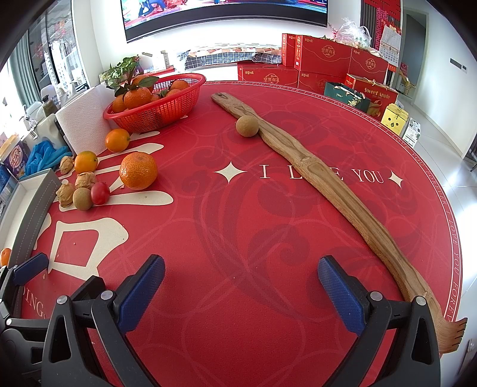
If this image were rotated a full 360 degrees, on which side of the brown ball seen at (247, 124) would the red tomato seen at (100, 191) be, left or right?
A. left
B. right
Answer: A. left
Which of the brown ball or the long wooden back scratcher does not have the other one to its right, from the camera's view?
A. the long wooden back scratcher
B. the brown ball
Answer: A. the long wooden back scratcher
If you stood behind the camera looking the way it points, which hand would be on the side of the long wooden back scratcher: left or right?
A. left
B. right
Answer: B. right
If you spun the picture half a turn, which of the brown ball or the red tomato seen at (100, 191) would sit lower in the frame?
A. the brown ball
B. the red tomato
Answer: A. the brown ball
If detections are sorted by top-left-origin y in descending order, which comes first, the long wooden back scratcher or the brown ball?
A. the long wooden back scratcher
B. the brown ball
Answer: A. the long wooden back scratcher
